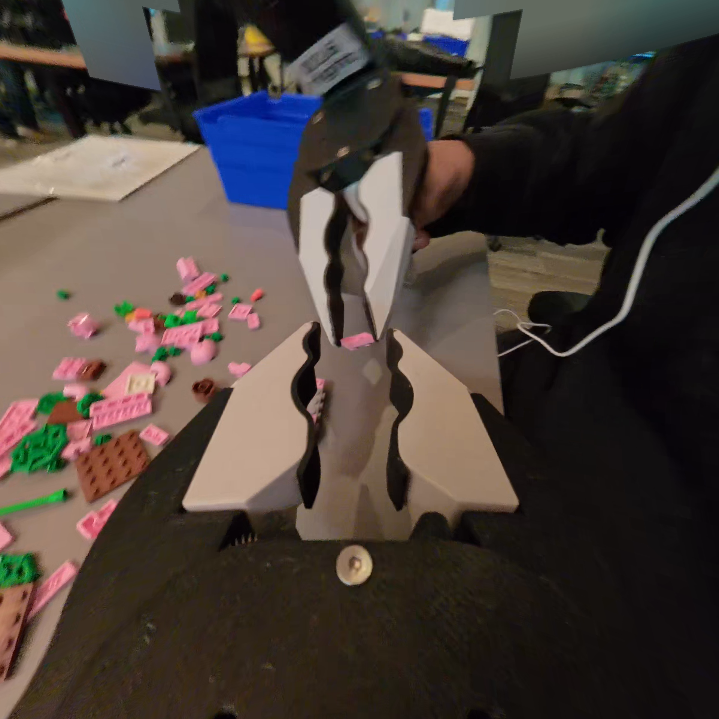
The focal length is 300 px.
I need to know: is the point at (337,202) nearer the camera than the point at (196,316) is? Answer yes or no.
Yes
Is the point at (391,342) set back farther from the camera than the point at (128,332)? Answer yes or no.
No
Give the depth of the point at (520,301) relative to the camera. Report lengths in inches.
60.5 in.
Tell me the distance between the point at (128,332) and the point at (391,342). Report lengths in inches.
Roughly 9.5 in.
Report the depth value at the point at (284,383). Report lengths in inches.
I'd say 3.8 in.
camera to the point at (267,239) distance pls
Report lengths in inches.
Maybe 14.7 in.
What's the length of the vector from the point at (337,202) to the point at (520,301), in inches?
Best guess: 63.1 in.
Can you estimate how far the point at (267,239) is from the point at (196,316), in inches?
The distance is about 6.5 in.
